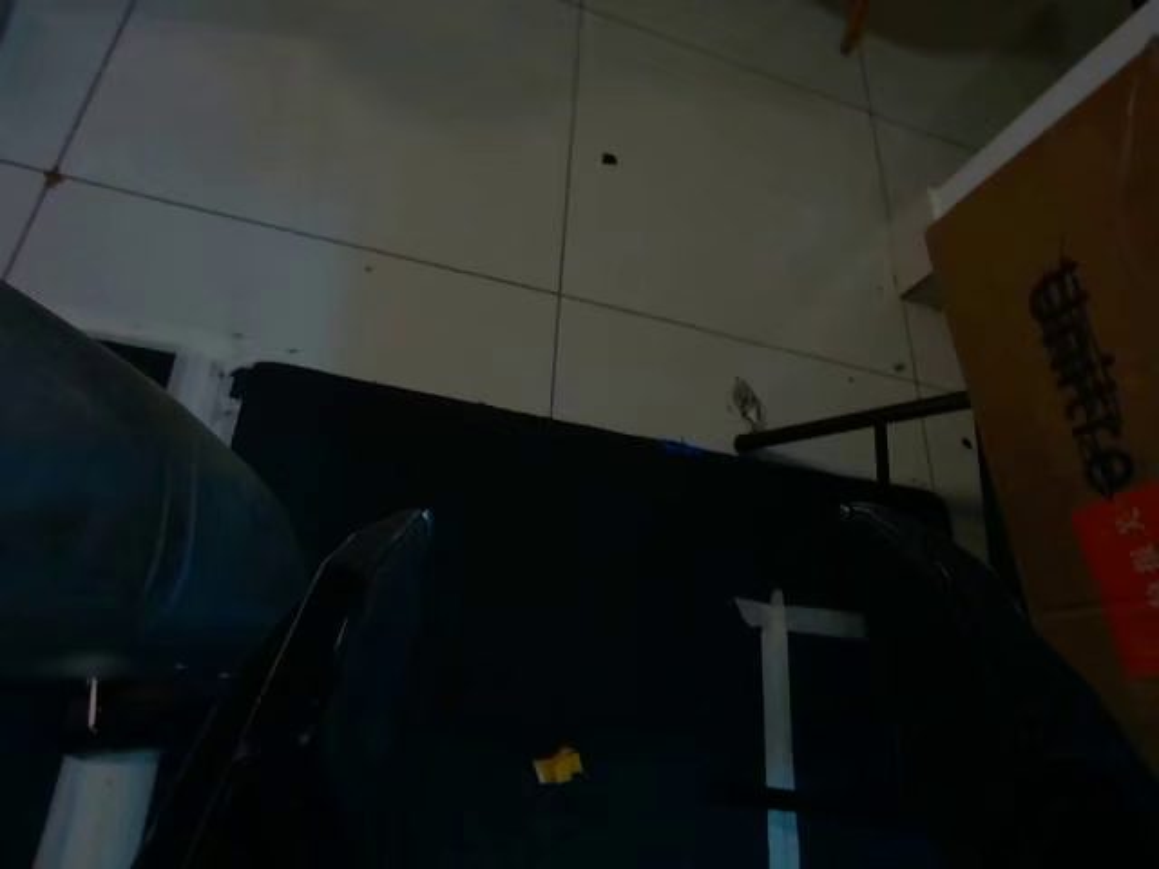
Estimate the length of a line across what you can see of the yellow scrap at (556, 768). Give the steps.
Real size ~ 4.6 cm
Endpoints: (537, 777), (579, 758)
Apparent size = sqrt((579 - 537)**2 + (777 - 758)**2) = 46 px
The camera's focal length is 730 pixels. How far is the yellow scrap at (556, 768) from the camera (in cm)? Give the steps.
Distance from the camera = focal length * real size / apparent size = 730 * 4.6 / 46 = 73.0 cm
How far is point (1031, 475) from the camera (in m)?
0.49
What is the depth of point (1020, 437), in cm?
49.5
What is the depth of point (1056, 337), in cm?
47.2
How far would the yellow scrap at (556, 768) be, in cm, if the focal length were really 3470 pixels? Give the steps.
Distance from the camera = focal length * real size / apparent size = 3470 * 4.6 / 46 = 347.0 cm
